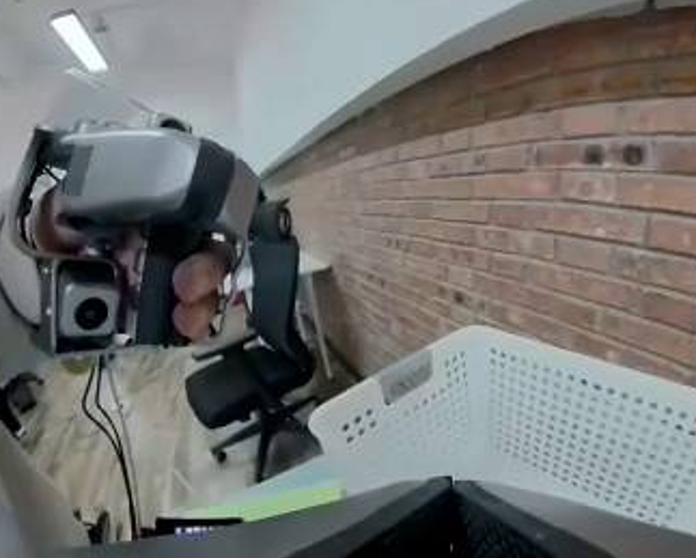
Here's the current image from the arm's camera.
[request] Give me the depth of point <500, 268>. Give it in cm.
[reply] Roughly 67.1cm.
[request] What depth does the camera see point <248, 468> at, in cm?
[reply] Looks like 147.8cm.
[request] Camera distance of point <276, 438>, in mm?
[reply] About 1668mm.
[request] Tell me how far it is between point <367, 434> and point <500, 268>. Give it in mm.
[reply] I get 517mm.
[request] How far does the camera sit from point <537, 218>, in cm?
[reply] About 54.8cm from the camera.
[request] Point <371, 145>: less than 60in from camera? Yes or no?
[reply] yes
